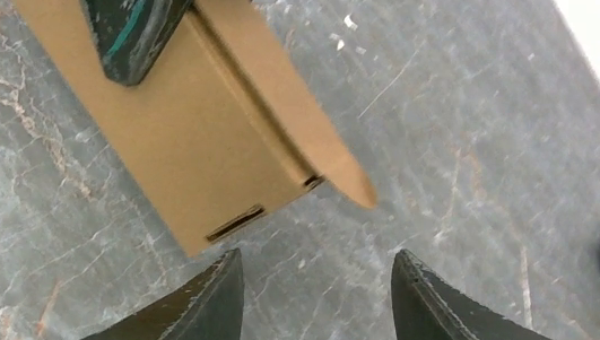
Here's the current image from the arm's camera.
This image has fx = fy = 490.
**Question:** what is the distance from camera to point (x=165, y=209) minus the distance to the paper box at (x=184, y=124)
Use inches.
**Answer:** approx. 1.2in

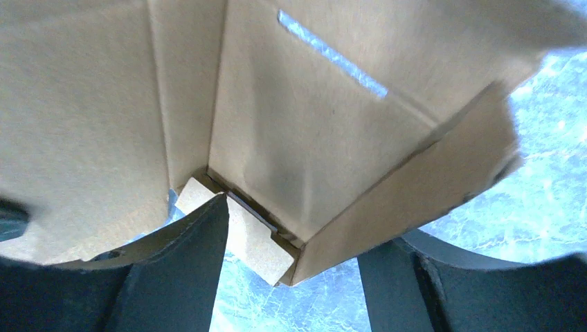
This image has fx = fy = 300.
**Question:** what is the distance from camera to point (x=257, y=124) minus the distance to point (x=360, y=248)
Use inches.
**Answer:** approx. 1.0in

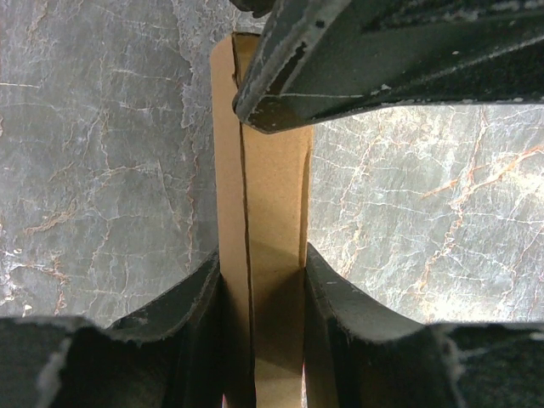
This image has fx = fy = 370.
**Question:** what is the distance from camera to the narrow folded cardboard strip at (x=273, y=188) minus the distance to point (x=325, y=117)
Use inches.
**Answer:** approx. 1.3in

